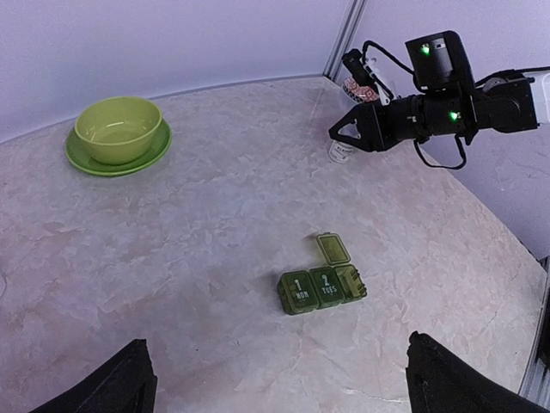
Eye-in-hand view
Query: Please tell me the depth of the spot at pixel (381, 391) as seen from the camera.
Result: 24.3 cm
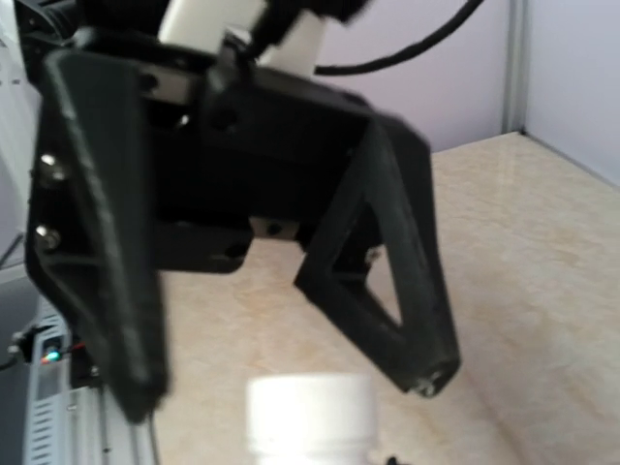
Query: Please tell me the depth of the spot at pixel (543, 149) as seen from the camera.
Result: 81.2 cm
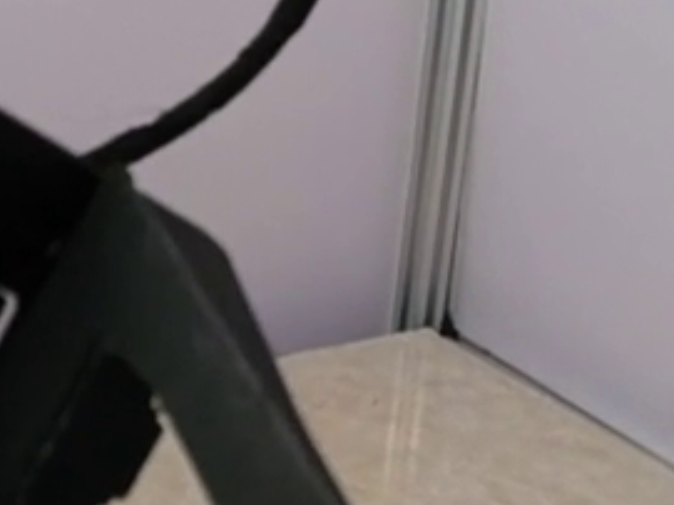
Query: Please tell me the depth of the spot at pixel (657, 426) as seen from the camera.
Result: 86.2 cm
